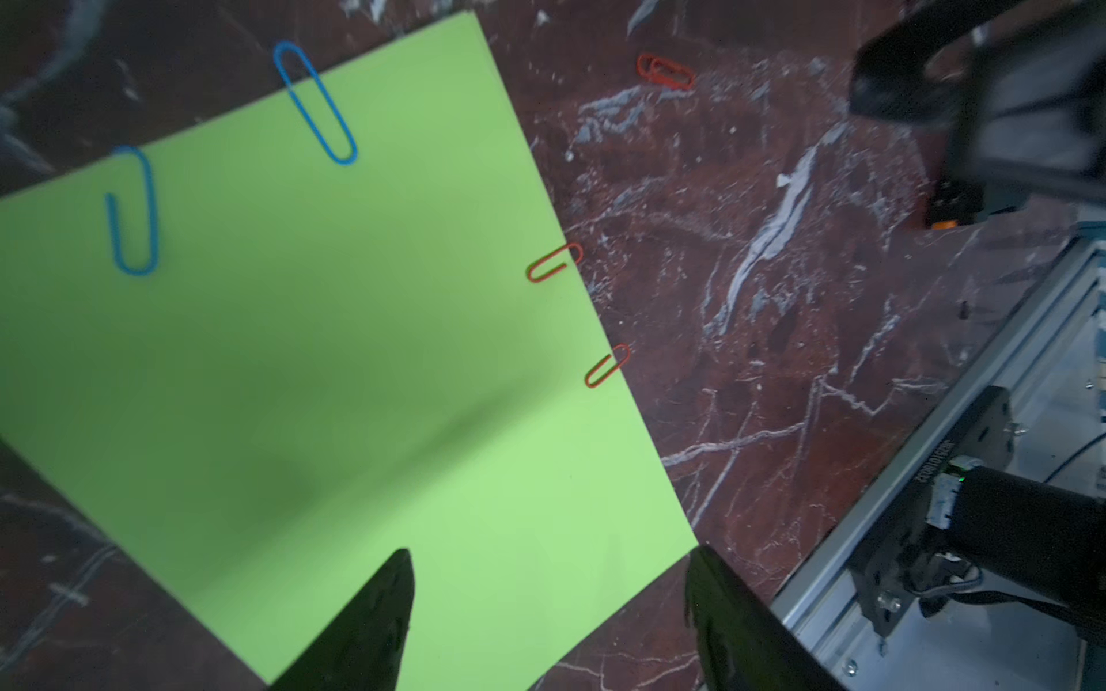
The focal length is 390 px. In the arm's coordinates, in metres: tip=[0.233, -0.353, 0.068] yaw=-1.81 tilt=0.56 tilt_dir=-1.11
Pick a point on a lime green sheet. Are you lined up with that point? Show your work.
Lime green sheet: at (305, 404)
Spot straight below the gripper: (489, 473)
Offset right in the picture: about -0.056 m
Offset up in the picture: about 0.031 m
Picture right, in the arm's axes = (cos(yaw), sin(yaw)) = (cos(-1.81), sin(-1.81)) = (-0.237, -0.972)
Picture up, in the arm's axes = (-sin(yaw), cos(yaw)) = (0.972, -0.237)
Move = offset right * picture right + offset up * picture up = -0.056 * (-0.237, -0.972) + 0.031 * (0.972, -0.237) = (0.043, 0.047) m
New position = tip + move = (0.233, -0.353) + (0.043, 0.047) = (0.276, -0.306) m
Distance to move = sqrt(0.043^2 + 0.047^2) = 0.064 m
Lined up (within 0.02 m)? 0.064 >= 0.02, so no
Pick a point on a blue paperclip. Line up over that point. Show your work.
Blue paperclip: at (286, 44)
Spot straight below the gripper: (489, 473)
Offset right in the picture: about -0.054 m
Offset up in the picture: about 0.125 m
Picture right, in the arm's axes = (cos(yaw), sin(yaw)) = (cos(-1.81), sin(-1.81)) = (-0.237, -0.972)
Picture up, in the arm's axes = (-sin(yaw), cos(yaw)) = (0.972, -0.237)
Move = offset right * picture right + offset up * picture up = -0.054 * (-0.237, -0.972) + 0.125 * (0.972, -0.237) = (0.134, 0.023) m
New position = tip + move = (0.233, -0.353) + (0.134, 0.023) = (0.367, -0.330) m
Distance to move = sqrt(0.134^2 + 0.023^2) = 0.136 m
Lined up to begin with (within 0.02 m)? 0.136 >= 0.02, so no
